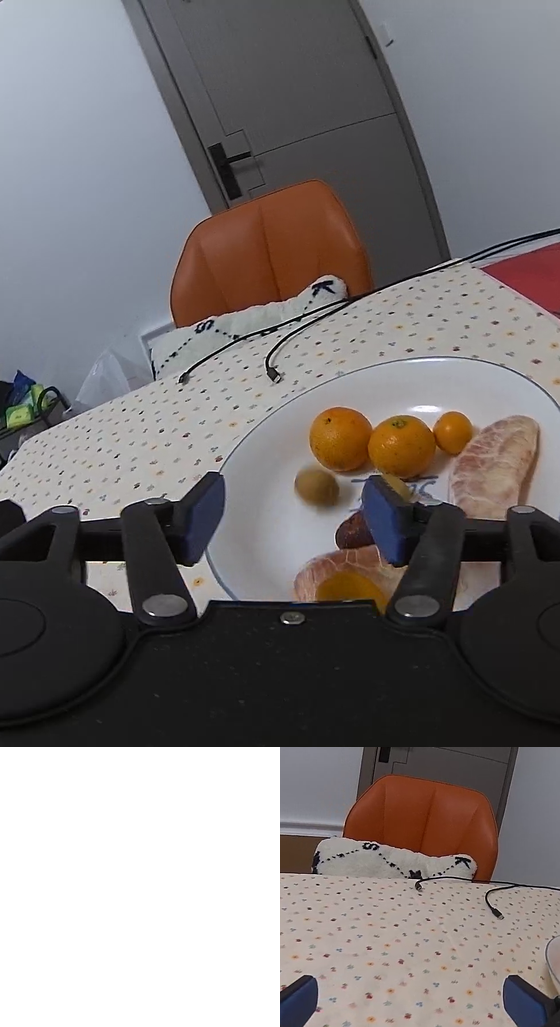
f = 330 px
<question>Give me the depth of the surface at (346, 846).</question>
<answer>92.9 centimetres</answer>
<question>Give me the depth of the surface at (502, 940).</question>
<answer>47.3 centimetres</answer>
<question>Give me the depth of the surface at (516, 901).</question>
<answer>62.6 centimetres</answer>
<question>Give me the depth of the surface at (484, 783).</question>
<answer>183.4 centimetres</answer>
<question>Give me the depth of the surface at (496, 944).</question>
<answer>46.0 centimetres</answer>
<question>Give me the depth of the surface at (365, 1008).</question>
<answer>30.2 centimetres</answer>
